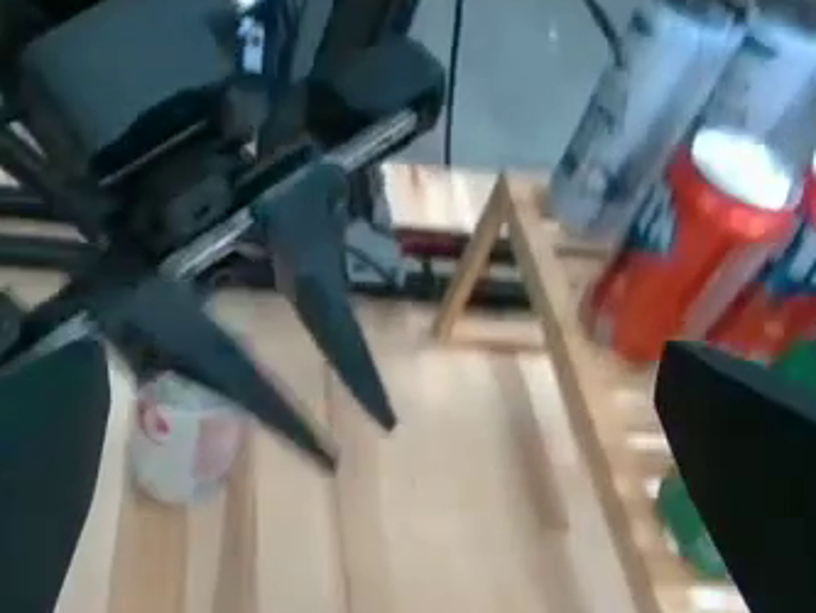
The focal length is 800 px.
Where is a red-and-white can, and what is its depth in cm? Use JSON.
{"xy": [189, 427], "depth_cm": 43.7}
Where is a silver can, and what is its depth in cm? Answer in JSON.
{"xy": [684, 30], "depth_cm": 41.0}
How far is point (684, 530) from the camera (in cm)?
35.5
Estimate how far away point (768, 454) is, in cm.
8.5
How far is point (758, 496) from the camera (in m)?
0.09
